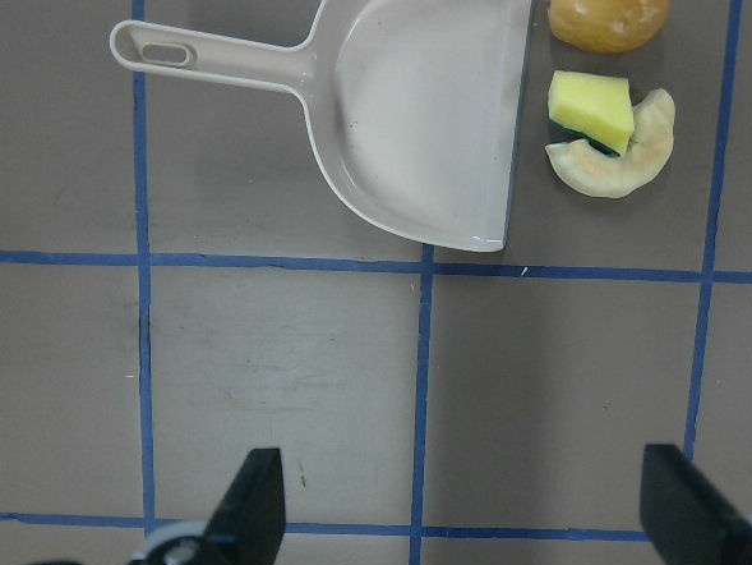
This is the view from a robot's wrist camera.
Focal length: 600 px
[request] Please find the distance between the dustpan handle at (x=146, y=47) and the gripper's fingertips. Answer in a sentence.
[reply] From the fingertips, the distance to the dustpan handle at (x=146, y=47) comes to 15.2 in.
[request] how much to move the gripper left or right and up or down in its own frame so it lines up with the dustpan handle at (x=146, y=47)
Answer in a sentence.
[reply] Aligning the claw with the dustpan handle at (x=146, y=47) in the gripper's own frame takes 8.1 in left and 6.3 in up.
